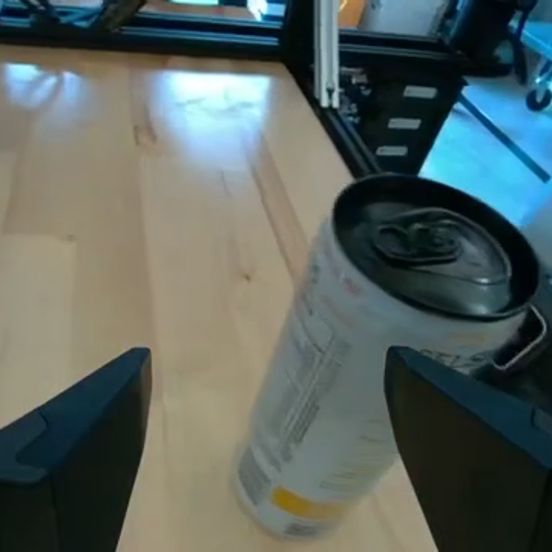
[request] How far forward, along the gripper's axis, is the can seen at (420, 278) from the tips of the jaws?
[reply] About 1.6 cm
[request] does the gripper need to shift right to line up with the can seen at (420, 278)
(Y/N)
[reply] Y
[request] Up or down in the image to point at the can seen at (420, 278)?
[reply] Up
